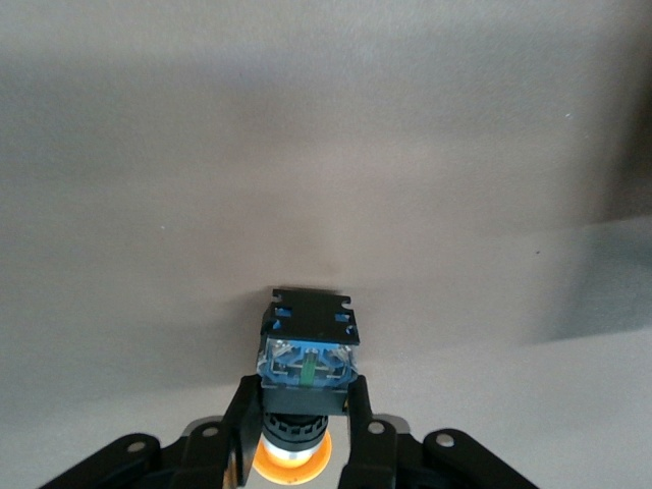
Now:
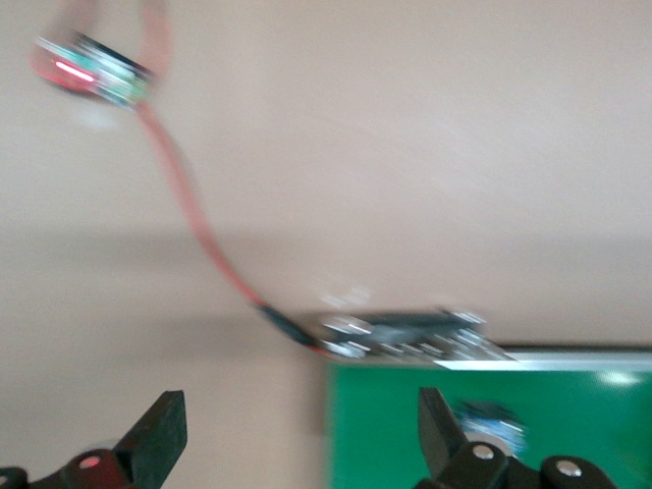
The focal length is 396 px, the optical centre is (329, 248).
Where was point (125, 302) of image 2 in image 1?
out of view
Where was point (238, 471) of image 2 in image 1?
[463, 305]
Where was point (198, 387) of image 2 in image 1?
[405, 136]
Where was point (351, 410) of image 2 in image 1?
out of view
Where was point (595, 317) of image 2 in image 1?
out of view
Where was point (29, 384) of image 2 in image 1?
out of view
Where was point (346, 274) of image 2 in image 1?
out of view
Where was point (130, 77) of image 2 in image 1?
out of view
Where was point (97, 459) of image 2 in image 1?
on the gripper
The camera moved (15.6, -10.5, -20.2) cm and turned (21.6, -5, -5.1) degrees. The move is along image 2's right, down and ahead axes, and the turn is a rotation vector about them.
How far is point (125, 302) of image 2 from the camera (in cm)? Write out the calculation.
In image 1: out of view, so can't triangulate
Depth by eye ≈ 33.1 cm
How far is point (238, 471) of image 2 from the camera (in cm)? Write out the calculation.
In image 1: (463, 305)
Lens distortion: small
Corrected for the turn = (463, 305) rotated by (-21.6, 5, 5.1) degrees = (513, 497)
Disparity in x = 513 - 238 = 275 px
Pixels from centre = 513 - 329 = 184 px
Depth = (focal length * move right - pixels from centre * move ahead) / disparity = (396 * 15.6 - 184 * (-20.2)) / 275 = (6177.6 - (-3716.8)) / 275 = 9894.4 / 275 = 36.0 cm
